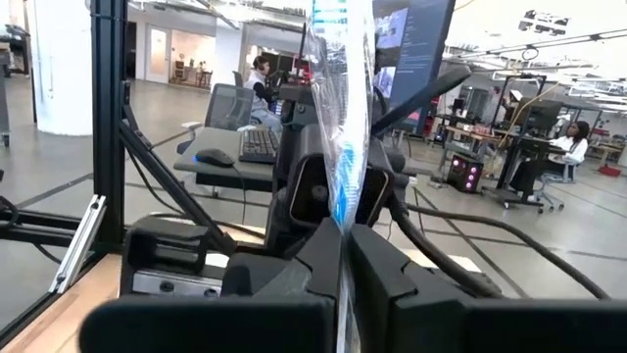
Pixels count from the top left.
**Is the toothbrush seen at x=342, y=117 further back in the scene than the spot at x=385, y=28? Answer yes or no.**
No

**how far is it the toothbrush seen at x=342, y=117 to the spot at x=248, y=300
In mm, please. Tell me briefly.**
82mm

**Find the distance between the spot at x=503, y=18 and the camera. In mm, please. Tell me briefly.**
4423mm from the camera.

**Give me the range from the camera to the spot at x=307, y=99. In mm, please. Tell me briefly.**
About 211mm from the camera.

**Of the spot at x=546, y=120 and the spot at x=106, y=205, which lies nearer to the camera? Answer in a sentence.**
The spot at x=106, y=205 is nearer the lens.

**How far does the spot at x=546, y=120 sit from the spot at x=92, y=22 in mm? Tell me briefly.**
About 5010mm.

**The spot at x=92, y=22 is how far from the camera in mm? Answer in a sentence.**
Its depth is about 451mm.

